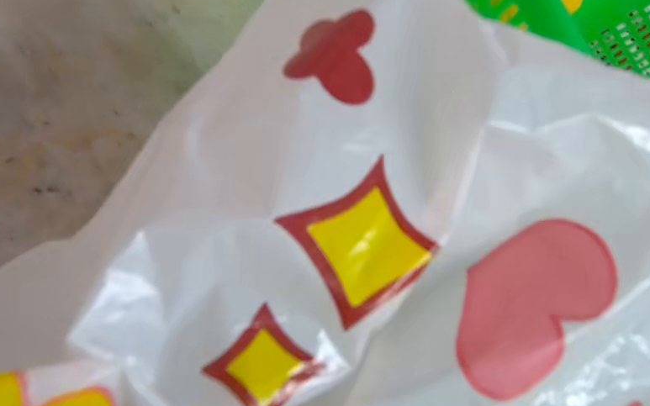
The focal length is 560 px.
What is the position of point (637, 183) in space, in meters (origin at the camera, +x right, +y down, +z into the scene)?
(0.052, -0.003, 0.092)

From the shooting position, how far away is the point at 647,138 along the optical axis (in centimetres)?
9.1

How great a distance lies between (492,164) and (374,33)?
0.087 feet

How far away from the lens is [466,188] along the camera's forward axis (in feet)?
0.281

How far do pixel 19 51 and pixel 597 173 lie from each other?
146mm

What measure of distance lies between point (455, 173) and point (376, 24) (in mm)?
25

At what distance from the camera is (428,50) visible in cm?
8.9

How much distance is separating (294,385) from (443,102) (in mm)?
46

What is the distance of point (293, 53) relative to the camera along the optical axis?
0.089 meters

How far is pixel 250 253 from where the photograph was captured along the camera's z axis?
0.081 meters

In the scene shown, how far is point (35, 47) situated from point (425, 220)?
5.03 inches

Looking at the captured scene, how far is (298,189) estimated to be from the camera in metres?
0.081

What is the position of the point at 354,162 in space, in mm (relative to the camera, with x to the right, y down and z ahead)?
(5, -6, 84)

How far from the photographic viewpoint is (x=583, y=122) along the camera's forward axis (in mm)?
89

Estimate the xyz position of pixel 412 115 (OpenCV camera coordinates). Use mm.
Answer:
(14, -13, 87)

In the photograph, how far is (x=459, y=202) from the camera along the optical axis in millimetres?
86

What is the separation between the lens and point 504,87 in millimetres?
85
